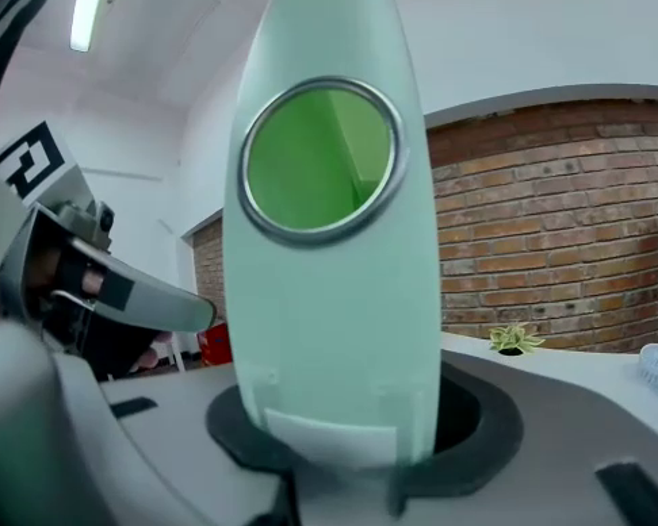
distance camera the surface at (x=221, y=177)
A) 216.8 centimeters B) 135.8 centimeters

B

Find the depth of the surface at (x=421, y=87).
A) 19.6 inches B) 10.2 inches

A

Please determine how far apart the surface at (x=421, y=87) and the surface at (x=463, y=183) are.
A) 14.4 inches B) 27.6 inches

A

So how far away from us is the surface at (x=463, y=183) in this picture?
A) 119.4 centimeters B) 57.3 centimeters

B

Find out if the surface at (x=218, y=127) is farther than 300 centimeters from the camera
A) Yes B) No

B

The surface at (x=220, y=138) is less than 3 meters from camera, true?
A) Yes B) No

A

